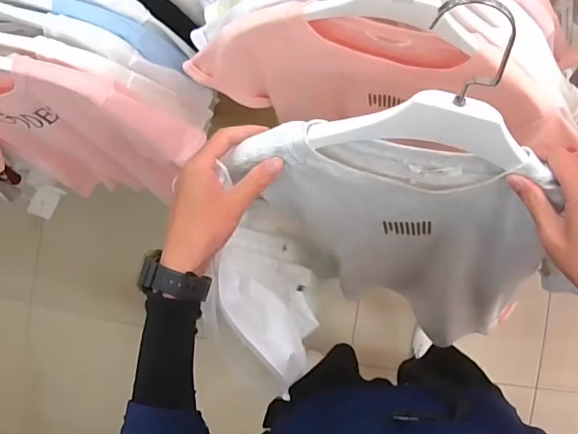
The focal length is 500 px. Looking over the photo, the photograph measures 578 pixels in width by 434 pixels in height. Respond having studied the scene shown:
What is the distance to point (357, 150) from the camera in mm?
437

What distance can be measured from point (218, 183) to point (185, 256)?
0.236 ft

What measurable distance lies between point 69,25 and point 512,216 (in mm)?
585

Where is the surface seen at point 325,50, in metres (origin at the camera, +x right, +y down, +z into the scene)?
(0.037, -0.194, 0.550)

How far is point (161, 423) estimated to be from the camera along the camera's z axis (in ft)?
1.27

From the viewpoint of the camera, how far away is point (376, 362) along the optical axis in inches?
58.60

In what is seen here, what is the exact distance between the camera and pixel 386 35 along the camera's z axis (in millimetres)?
513

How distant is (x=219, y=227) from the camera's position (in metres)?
0.41

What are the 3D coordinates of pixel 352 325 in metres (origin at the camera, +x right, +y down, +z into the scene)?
(0.191, 0.330, 1.474)

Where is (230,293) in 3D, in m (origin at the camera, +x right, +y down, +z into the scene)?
(-0.056, 0.071, 0.462)

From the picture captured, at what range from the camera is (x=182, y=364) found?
40.8cm

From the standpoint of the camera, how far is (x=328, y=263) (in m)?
0.77

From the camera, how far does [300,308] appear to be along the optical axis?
0.70m

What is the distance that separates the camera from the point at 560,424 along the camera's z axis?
1323mm
